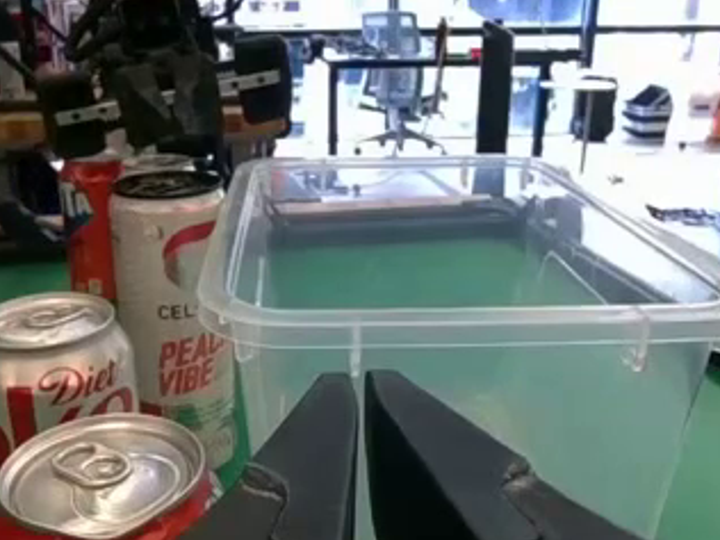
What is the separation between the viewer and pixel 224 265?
0.257 meters

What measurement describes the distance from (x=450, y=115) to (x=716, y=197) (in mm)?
1214

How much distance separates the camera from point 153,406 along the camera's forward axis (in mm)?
361

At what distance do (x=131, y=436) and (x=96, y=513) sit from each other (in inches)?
1.04

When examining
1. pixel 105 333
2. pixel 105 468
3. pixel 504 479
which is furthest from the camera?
pixel 105 333

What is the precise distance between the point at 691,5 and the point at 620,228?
4008 millimetres

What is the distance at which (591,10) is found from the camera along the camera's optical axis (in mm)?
3747

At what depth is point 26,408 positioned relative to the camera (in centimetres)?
25.7

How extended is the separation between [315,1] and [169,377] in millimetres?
3452

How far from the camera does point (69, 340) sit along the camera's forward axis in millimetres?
263

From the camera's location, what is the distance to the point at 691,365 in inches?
9.29

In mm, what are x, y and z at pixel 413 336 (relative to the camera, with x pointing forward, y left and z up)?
(216, -15, -19)

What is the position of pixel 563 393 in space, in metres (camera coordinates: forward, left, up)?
(0.234, -0.063, -0.038)

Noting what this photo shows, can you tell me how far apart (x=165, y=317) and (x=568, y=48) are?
138.12 inches

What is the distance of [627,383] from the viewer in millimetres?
236

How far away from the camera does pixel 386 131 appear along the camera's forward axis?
11.259 ft

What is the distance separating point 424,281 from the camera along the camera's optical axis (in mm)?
408

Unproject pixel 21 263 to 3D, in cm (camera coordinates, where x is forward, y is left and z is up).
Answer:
(70.3, 33.2, 0.7)

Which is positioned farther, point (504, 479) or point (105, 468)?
point (105, 468)

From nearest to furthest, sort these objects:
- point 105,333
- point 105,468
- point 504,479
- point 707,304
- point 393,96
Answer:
point 504,479
point 105,468
point 707,304
point 105,333
point 393,96

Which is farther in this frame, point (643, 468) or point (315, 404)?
point (643, 468)

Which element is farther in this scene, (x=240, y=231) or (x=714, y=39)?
(x=714, y=39)

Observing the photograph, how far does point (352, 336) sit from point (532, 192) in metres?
0.221
